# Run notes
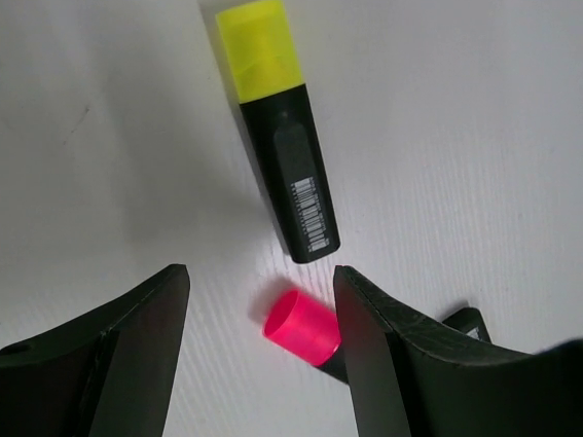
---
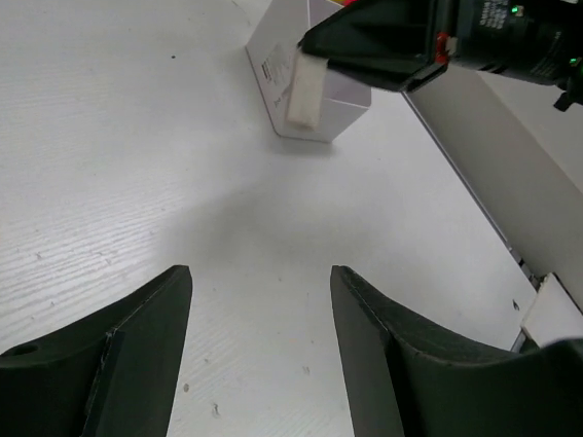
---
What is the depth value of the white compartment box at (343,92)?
Relative to the camera, the white compartment box at (343,92) sits at a depth of 48.8 centimetres.
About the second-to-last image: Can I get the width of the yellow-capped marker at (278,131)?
The yellow-capped marker at (278,131) has a width of 2.5 centimetres.
